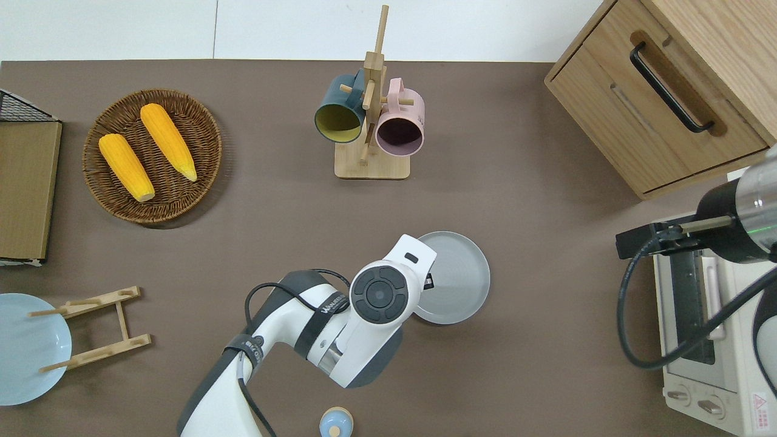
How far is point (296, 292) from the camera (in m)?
0.546
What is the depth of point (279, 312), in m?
0.528
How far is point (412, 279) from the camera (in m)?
0.521
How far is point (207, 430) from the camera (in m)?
0.397
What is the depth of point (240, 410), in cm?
42.1
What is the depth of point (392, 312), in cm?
49.6
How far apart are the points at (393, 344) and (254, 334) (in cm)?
17.1
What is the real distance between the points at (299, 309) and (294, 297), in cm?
1.7
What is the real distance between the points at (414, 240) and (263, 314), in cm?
25.7
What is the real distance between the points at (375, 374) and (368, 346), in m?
0.044
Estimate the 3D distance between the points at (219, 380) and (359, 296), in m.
0.173
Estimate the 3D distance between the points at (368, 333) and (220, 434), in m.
0.186
